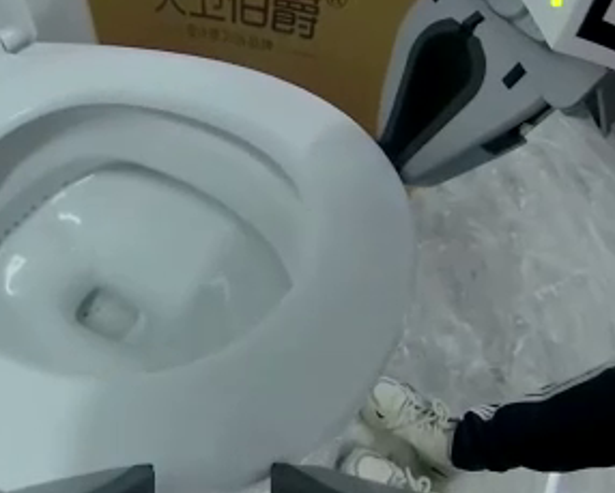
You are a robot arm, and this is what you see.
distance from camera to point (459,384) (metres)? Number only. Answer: 0.658
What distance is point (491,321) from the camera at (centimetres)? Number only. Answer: 76.4
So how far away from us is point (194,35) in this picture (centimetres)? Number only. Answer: 58.9
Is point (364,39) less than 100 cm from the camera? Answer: yep
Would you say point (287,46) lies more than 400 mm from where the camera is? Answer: yep
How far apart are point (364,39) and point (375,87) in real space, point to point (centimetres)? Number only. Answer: 8.2
